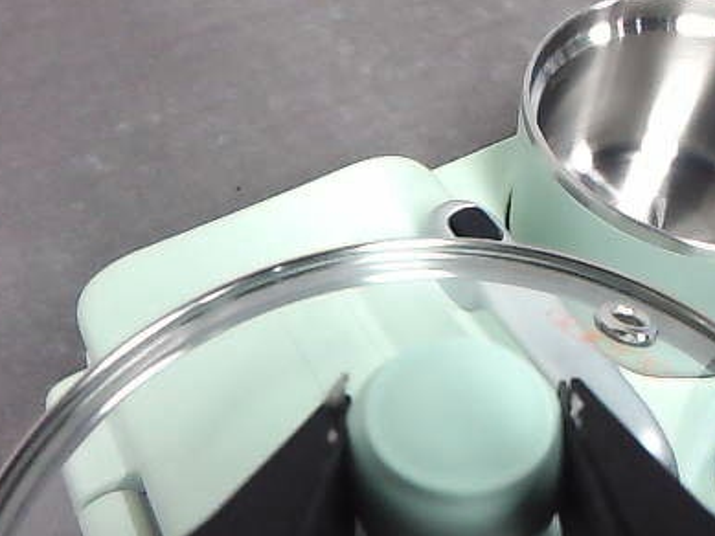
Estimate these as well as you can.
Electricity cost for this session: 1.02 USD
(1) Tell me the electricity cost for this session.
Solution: The electricity cost for this session is 1.02 USD.
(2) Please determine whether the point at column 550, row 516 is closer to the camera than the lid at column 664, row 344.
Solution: Yes
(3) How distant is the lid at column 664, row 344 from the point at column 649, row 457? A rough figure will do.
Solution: Approx. 9 centimetres
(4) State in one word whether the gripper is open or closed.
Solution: Closed
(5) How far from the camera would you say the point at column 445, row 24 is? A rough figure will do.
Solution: Approx. 59 centimetres
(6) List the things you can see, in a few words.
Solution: Glass lid, metal-lined pot, mint-green base, gripper fingers
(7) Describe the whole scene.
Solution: A gripper with dark fingers holds a clear glass lid by its round mint-green knob. Below the lid is a pale green object with rounded corners, and a pot with a shiny metal interior is at the upper right. Everything is over a plain grey surface.
